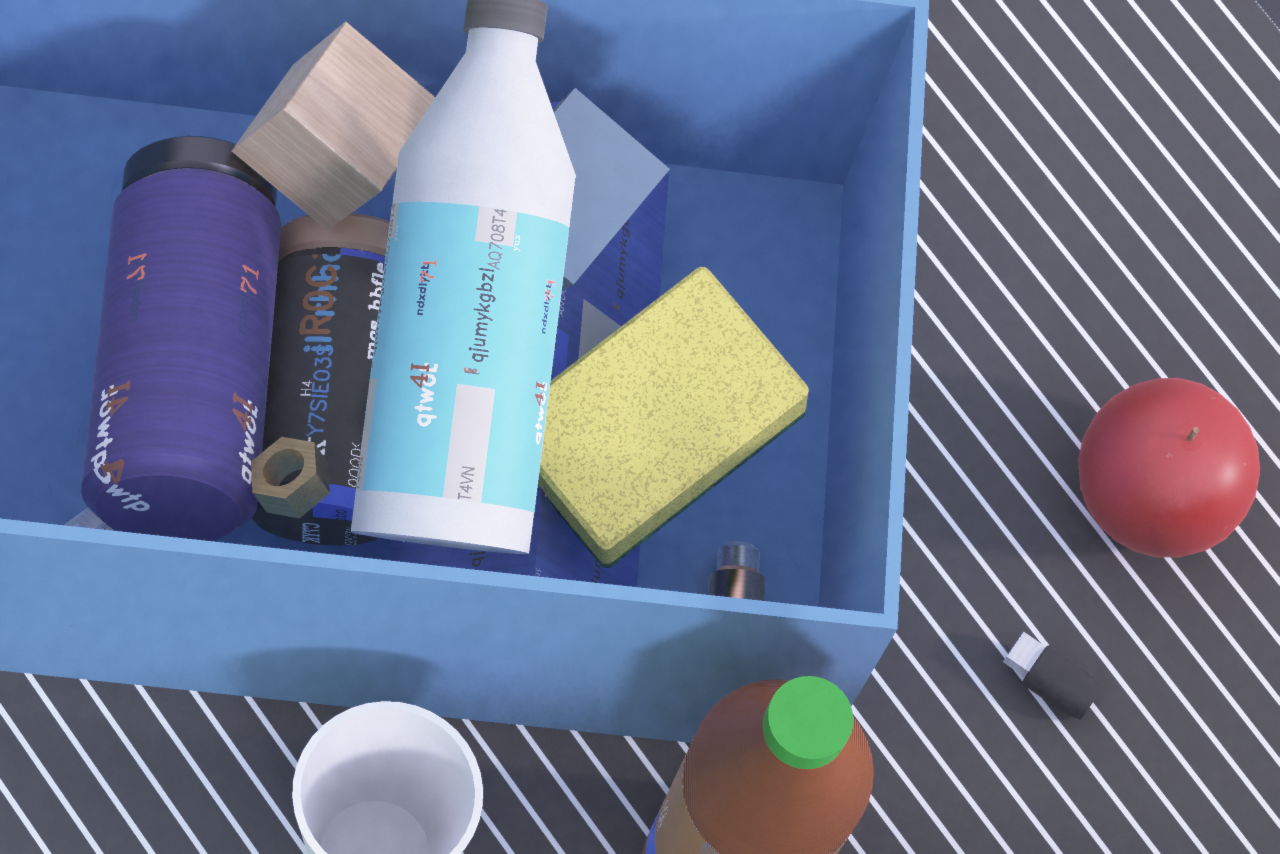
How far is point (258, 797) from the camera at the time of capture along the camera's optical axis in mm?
1502

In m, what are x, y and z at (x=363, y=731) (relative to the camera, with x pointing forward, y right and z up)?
(1.437, -0.105, -0.116)

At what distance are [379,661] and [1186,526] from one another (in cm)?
33.5

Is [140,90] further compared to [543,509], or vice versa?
[140,90]

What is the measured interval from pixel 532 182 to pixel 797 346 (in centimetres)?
25.3

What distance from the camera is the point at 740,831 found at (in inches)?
53.47

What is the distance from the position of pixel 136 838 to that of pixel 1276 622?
480 millimetres

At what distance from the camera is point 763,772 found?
133.7 cm

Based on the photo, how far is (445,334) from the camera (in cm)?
136.4

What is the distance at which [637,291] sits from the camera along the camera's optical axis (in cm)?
153.7

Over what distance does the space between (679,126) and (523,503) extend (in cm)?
26.5

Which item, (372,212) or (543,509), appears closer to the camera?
(543,509)

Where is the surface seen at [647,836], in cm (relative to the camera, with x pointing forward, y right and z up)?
(150.9, 0.3, -16.4)

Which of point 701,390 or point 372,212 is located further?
point 372,212

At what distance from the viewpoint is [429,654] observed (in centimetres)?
144.8

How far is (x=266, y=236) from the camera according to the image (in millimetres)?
1462

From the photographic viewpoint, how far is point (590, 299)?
1502 millimetres

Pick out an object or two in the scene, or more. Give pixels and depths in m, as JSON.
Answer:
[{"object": "nut", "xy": [281, 466], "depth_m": 1.418}, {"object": "bottle", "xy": [769, 775], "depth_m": 1.336}]
